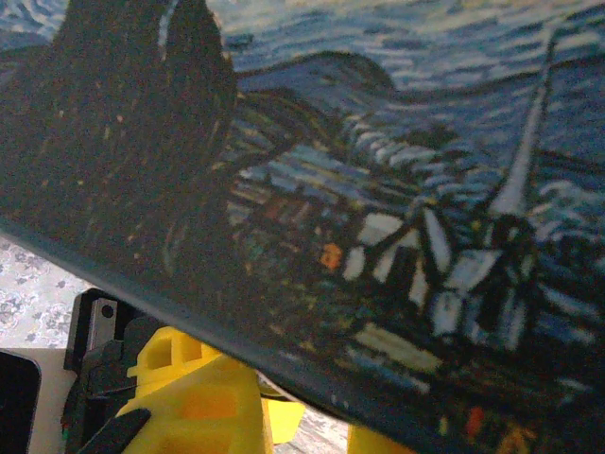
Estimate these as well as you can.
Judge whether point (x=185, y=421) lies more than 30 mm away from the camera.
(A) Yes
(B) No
A
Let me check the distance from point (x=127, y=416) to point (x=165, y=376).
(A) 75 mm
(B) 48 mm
A
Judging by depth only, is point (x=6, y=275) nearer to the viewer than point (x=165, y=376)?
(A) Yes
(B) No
B
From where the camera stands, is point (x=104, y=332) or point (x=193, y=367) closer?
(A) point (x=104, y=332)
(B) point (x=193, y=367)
B
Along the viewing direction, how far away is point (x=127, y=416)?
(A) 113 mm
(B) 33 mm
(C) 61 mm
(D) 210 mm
C
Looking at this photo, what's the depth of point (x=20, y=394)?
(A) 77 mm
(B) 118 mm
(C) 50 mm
B
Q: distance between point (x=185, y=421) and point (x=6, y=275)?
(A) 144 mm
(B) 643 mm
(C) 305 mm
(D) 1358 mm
B
